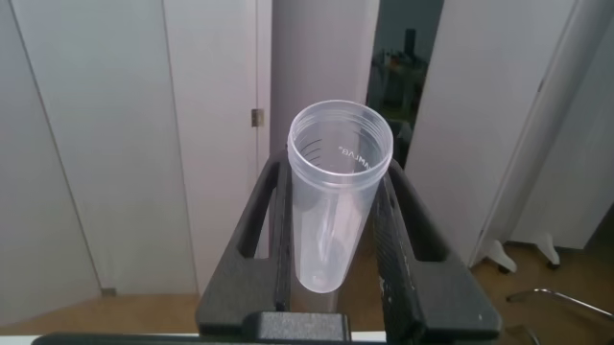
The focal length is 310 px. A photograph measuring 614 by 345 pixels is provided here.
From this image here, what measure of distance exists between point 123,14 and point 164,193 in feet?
1.867

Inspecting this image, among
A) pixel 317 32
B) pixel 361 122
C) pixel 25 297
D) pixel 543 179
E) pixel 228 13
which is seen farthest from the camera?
pixel 543 179

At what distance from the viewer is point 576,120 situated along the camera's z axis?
53.52 inches

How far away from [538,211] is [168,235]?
1777 millimetres

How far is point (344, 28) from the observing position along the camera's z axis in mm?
791

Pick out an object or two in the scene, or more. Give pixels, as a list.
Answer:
- emptied tube [338,192]

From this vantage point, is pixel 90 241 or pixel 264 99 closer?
pixel 264 99

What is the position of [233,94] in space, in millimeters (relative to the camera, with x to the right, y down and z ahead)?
(-172, -198, 756)

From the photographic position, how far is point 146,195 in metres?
1.107

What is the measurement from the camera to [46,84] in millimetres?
921

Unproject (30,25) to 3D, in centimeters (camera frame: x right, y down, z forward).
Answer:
(-76.1, -41.8, 85.6)

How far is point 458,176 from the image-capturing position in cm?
127.5

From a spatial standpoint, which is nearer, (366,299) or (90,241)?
(90,241)

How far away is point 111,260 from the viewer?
1.219 metres

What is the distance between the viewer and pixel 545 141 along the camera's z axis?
1341 millimetres

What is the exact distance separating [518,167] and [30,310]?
199.6 centimetres

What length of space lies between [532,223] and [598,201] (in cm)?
29.4

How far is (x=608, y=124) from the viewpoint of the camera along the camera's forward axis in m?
1.346
